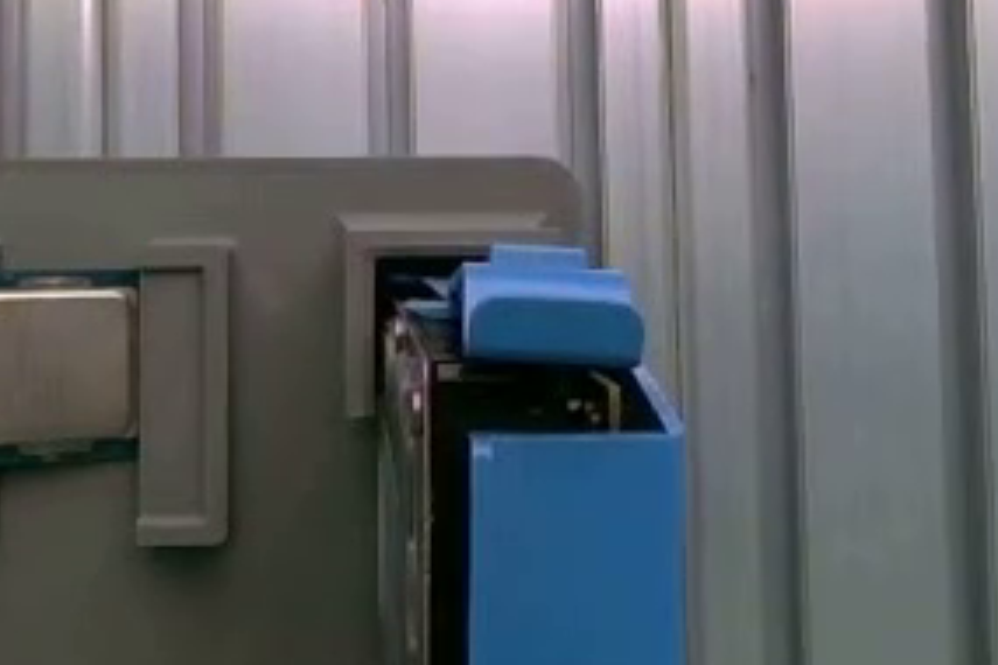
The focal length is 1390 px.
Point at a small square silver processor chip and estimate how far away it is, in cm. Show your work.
Pixel: (50, 344)
Opposite edges: (50, 285), (50, 442)
Apparent span = 442 - 285 = 157 px
Actual span ≈ 3.0 cm
Depth = focal length × actual span / apparent span = 1390 × 3.0 / 157 = 26.6 cm
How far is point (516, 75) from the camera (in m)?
0.287
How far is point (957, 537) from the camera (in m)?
0.285
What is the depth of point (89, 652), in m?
0.270
